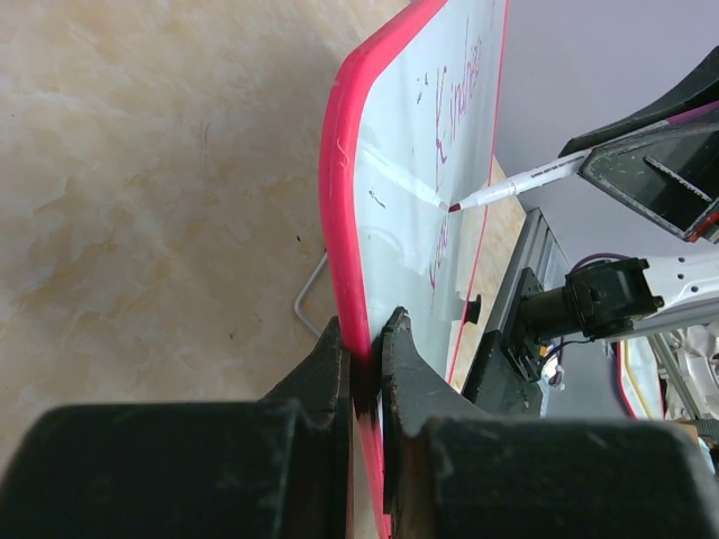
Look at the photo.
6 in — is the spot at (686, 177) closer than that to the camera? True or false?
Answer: false
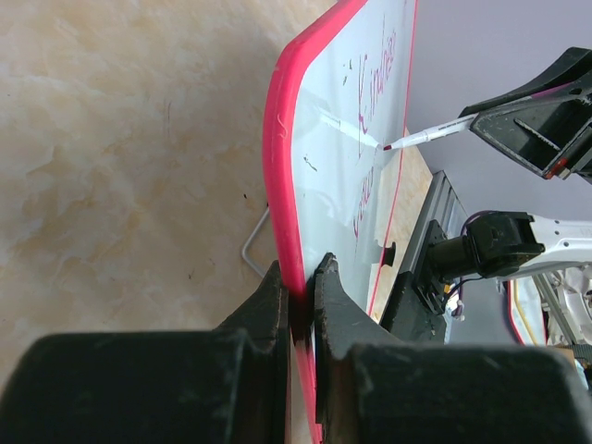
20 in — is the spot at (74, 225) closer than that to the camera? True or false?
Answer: true
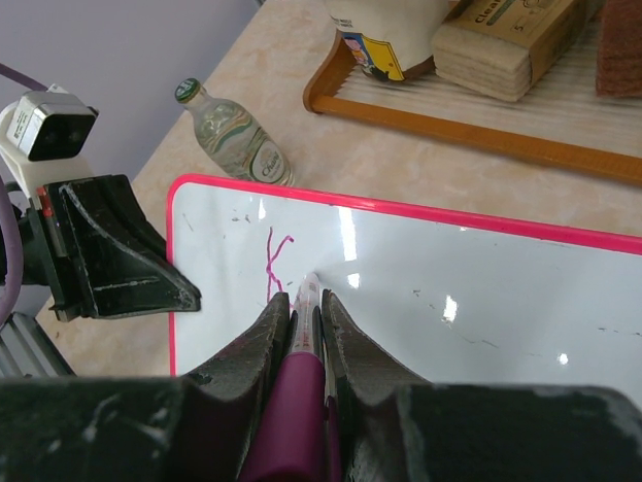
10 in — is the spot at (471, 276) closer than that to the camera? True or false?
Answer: true
